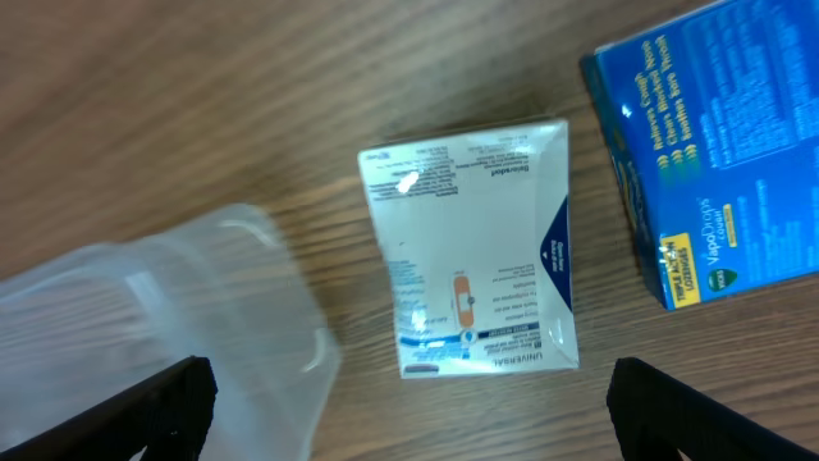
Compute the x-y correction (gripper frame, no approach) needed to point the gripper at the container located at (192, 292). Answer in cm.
Go 12.7 cm to the left and 6.5 cm down.
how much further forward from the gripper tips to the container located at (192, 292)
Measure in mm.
134 mm.
